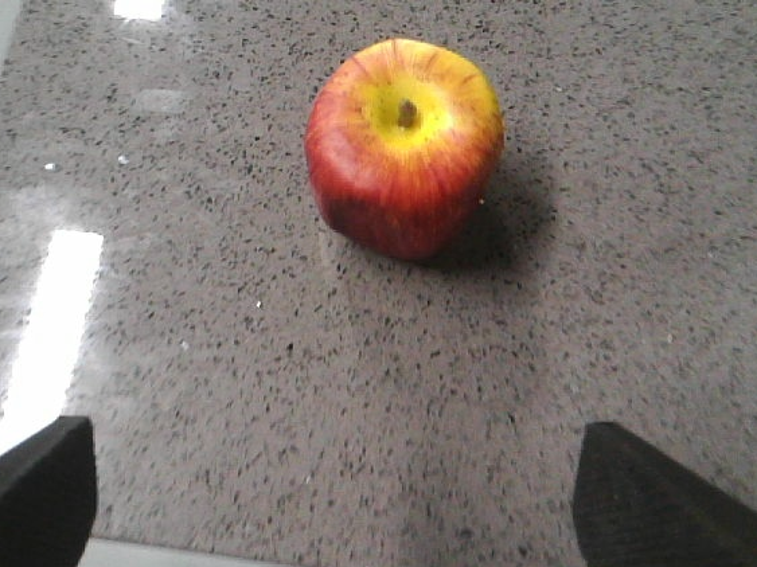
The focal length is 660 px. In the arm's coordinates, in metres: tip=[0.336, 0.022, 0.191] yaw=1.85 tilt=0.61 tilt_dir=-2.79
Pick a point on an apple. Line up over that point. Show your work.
Apple: at (405, 135)
Where the gripper would land: (352, 465)
Offset right in the image ≈ 0.016 m
Offset up in the image ≈ 0.105 m
Image right, in the arm's axes = (cos(yaw), sin(yaw)) = (cos(1.85), sin(1.85)) = (-0.276, 0.961)
Image up, in the arm's axes = (-sin(yaw), cos(yaw)) = (-0.961, -0.276)
Move = offset right · image right + offset up · image up = 0.016 · (-0.276, 0.961) + 0.105 · (-0.961, -0.276) = (-0.105, -0.014) m
Target = tip + move = (0.336, 0.022) + (-0.105, -0.014) = (0.231, 0.008) m
Length of the move = √((-0.105)² + (-0.014)²) = 0.106 m
Already lined up (within 0.02 m)? 0.106 ≥ 0.02, so no
